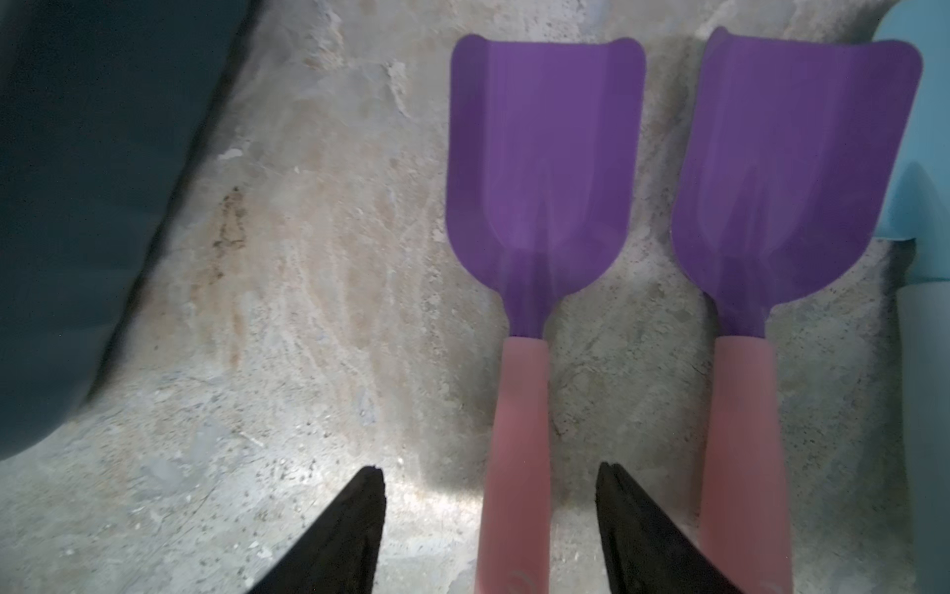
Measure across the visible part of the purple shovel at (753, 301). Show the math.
Physical size ≈ 16.2 cm
Opposite edges: (700, 517), (817, 43)
Apparent size = √((817 − 700)² + (517 − 43)²) = 488 px
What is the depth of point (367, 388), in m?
0.135
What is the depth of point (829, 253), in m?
0.122
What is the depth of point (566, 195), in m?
0.129
